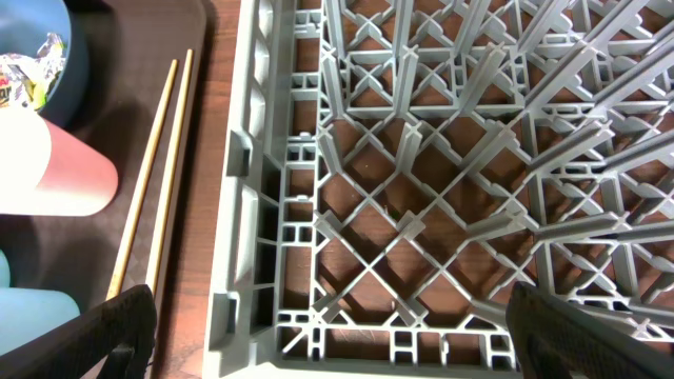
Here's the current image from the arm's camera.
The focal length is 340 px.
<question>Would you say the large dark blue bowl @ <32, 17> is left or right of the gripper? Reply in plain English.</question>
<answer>For alignment with the large dark blue bowl, the direction of travel is left.</answer>
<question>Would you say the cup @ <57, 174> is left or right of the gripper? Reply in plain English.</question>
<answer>For alignment with the cup @ <57, 174>, the direction of travel is left.</answer>
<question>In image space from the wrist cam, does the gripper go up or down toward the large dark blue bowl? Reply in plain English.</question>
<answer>In the wrist camera image, pointing straight at the large dark blue bowl requires the gripper to move up.</answer>
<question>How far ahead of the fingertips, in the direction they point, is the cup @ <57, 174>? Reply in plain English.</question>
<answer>Looking down the gripper's axis, the fingertips are behind the cup @ <57, 174> by 14.7 cm.</answer>
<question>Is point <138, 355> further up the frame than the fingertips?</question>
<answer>No.</answer>
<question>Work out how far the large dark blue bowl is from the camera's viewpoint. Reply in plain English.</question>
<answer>Along the camera's viewing axis, the large dark blue bowl is 33.9 cm out.</answer>
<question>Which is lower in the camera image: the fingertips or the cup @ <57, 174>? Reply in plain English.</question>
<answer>In the camera image, the fingertips appear lower than the cup @ <57, 174>.</answer>
